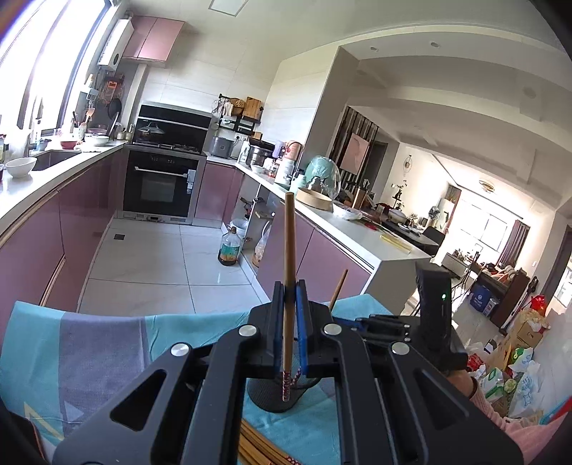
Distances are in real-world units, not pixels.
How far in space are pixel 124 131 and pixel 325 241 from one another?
7.925ft

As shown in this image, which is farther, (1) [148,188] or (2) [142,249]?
(1) [148,188]

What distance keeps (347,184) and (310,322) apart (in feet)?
13.258

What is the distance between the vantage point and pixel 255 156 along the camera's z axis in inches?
80.08

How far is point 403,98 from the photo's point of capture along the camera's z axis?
2.018 meters

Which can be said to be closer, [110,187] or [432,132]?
[110,187]

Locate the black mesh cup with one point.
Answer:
(272, 393)

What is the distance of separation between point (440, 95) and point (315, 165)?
171.1 centimetres

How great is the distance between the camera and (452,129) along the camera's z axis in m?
2.191

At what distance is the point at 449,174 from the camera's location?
4.618 metres

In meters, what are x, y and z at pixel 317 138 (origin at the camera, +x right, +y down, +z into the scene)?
(0.260, -0.815, 1.809)

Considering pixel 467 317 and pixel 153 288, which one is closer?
pixel 153 288

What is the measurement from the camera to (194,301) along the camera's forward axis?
4.451ft

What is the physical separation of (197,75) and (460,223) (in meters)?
6.069

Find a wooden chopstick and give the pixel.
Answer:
(288, 250)

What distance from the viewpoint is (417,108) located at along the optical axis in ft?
6.881

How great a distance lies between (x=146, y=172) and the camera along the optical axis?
183.4cm

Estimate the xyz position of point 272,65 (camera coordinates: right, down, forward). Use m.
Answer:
(-0.212, -2.212, 2.336)

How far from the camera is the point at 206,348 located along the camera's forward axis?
7.3cm
